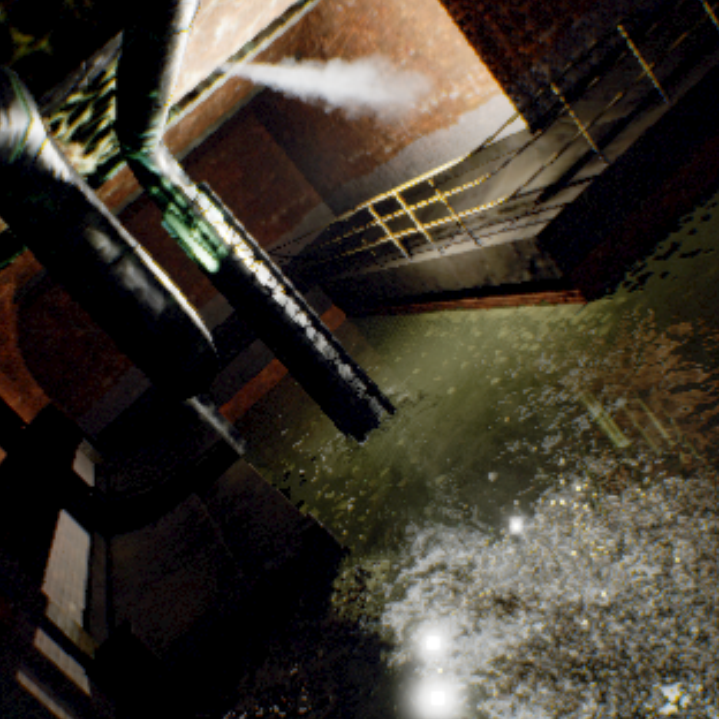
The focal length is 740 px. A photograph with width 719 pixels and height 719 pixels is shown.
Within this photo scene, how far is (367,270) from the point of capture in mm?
15931

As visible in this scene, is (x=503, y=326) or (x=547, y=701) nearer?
(x=547, y=701)

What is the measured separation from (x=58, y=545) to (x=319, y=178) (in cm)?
1453

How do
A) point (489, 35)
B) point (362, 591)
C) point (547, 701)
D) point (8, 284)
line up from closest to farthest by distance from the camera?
point (362, 591)
point (547, 701)
point (489, 35)
point (8, 284)

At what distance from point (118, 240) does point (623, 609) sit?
9.12 meters

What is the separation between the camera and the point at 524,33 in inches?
486

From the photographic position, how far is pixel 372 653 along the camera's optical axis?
5039 millimetres

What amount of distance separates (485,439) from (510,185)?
20.8 ft

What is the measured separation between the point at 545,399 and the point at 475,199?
12.4 feet

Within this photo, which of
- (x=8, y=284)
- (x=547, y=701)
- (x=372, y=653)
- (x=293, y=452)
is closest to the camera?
(x=372, y=653)

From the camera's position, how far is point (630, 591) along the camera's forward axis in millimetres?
11128

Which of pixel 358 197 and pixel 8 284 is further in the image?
pixel 358 197

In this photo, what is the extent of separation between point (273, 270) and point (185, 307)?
5.37 meters

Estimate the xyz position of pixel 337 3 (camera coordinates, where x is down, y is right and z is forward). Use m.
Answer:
(-6.51, -0.49, 13.87)

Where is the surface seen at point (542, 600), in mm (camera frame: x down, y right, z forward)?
(3906, 2879, 12140)

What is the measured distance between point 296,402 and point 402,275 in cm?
616

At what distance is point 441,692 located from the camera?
4.84m

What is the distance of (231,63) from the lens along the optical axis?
10870mm

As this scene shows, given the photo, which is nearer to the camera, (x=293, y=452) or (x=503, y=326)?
(x=503, y=326)

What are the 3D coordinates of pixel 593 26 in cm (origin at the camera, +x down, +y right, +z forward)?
(-538, 370, 1276)

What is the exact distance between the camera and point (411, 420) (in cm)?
2019

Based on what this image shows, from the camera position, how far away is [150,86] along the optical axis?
23.0ft

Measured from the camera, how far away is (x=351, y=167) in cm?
1853
